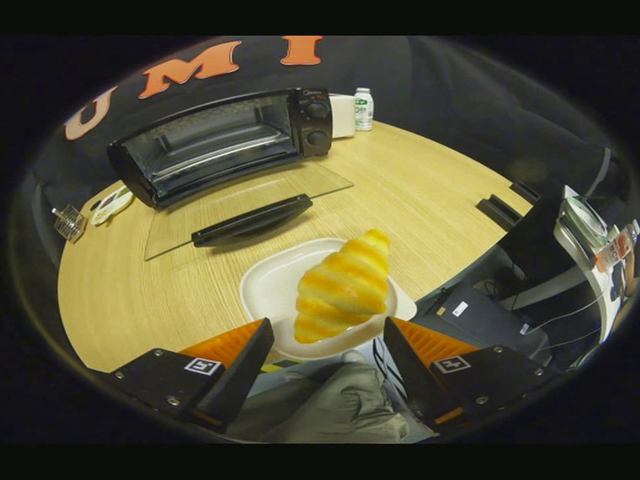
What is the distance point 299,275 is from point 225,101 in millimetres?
321

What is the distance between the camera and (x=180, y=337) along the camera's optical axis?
18.8 centimetres

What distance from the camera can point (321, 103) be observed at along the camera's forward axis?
0.310 m

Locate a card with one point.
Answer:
(111,205)

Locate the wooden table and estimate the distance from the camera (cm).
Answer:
[430,193], 32.1 cm

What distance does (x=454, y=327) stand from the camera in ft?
1.569

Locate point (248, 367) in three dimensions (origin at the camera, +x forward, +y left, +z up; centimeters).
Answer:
(9.1, 3.9, -7.6)

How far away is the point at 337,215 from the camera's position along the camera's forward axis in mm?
295

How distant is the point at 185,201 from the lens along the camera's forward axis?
14.00 inches

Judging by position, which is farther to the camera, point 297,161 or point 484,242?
point 297,161

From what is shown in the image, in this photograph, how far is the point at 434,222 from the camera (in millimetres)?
273

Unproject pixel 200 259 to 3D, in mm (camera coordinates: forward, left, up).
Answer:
(260, 160, -28)

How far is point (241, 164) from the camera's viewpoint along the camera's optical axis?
362 mm

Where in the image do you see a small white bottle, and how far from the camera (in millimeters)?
(364, 109), 535 millimeters

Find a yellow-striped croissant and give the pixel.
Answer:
(343, 287)

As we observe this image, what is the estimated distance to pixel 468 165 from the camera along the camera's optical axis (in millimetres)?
412

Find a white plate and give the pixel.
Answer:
[274, 287]

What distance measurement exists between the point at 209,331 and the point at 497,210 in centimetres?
42.9

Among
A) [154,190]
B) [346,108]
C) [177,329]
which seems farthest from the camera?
[346,108]

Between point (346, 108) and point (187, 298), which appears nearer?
point (187, 298)

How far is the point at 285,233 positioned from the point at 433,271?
0.189 meters

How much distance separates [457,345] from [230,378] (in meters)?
0.112

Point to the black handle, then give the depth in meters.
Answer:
(253, 221), 0.236 meters
